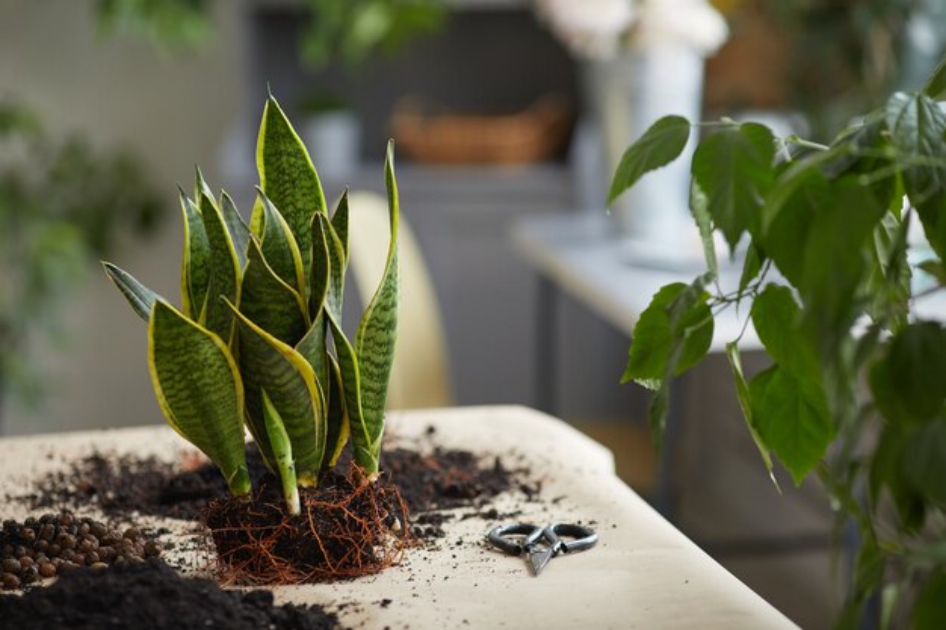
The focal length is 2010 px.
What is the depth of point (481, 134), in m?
4.04
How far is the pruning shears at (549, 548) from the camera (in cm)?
138.5
